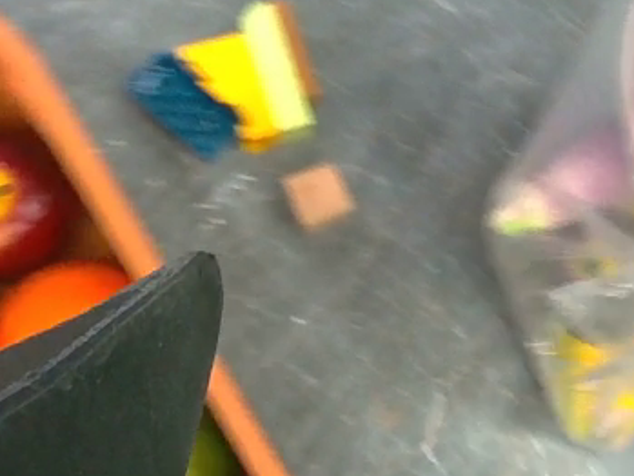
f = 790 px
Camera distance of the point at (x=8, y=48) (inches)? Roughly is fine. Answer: Around 12 inches
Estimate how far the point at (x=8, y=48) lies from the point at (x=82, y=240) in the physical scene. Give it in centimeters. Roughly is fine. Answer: Around 11 centimeters
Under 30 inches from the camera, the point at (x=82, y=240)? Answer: Yes
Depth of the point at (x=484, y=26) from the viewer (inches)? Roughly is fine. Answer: Around 20 inches
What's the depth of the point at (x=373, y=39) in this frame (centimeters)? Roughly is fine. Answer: Around 50 centimeters
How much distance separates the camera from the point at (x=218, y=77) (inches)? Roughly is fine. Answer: Around 18 inches
